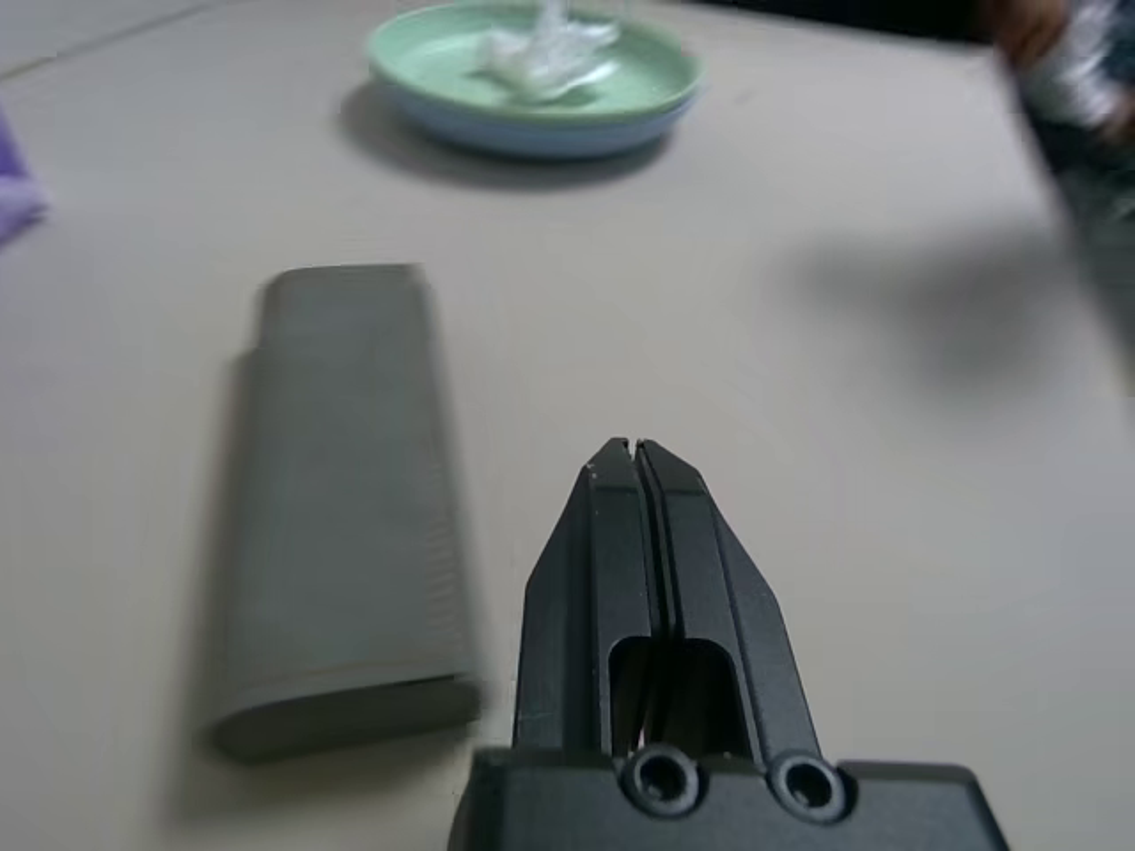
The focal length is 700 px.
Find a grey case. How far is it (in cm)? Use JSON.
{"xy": [348, 639], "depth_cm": 15.2}
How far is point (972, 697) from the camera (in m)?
0.185
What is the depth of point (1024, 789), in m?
0.169
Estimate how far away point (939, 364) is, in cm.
29.0
